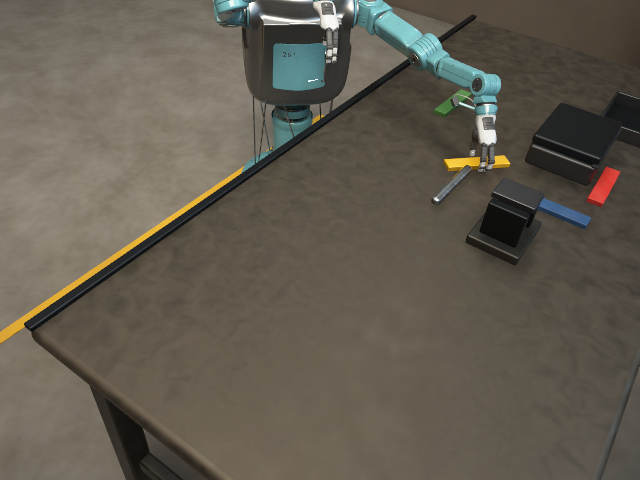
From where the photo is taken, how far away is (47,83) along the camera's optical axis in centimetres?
358.9

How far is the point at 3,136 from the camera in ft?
10.280

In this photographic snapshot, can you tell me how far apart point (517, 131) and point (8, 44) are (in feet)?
11.943

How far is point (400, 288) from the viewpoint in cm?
134.2

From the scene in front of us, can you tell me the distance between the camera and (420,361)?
119.2 centimetres

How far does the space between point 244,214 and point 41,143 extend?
2.126 meters

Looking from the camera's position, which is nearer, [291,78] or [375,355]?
[375,355]

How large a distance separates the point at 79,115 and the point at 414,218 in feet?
8.354

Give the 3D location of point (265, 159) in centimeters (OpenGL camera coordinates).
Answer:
(-16.1, 23.7, -167.2)

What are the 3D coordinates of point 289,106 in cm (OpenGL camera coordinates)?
(-12.2, 53.6, -227.8)

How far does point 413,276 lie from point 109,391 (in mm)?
721

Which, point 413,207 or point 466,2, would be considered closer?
point 413,207

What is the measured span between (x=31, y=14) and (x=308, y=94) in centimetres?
330.8

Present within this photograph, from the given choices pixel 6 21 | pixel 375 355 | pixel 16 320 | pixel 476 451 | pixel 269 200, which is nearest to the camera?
pixel 476 451

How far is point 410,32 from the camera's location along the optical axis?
186.5 centimetres

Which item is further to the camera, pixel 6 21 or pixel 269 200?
pixel 6 21

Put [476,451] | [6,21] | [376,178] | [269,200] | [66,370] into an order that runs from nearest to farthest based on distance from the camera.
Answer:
[476,451], [269,200], [376,178], [66,370], [6,21]

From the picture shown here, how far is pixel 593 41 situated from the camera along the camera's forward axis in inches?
162.76

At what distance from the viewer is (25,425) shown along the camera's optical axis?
190.3cm

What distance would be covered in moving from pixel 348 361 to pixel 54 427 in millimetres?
1252

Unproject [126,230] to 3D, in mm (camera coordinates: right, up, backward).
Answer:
(-898, 44, -2634)

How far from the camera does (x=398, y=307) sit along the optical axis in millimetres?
1298

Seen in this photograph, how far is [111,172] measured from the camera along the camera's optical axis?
2.951 meters
